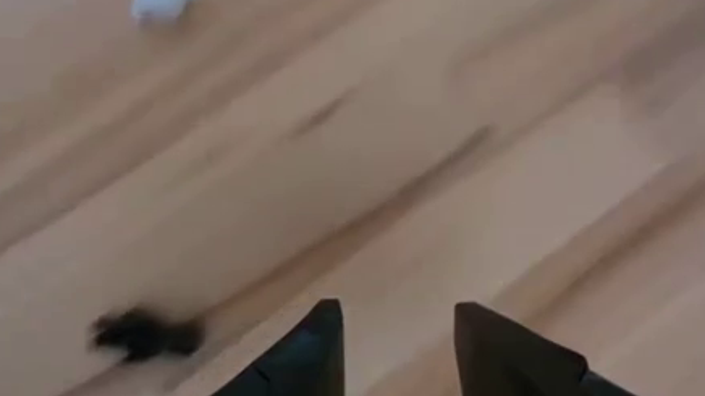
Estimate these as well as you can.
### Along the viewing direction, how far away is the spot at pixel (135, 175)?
18.6 cm

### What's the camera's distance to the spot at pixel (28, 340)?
18.0 cm

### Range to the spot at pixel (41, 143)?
18.4 cm

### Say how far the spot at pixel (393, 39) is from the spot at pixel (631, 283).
13.2 cm

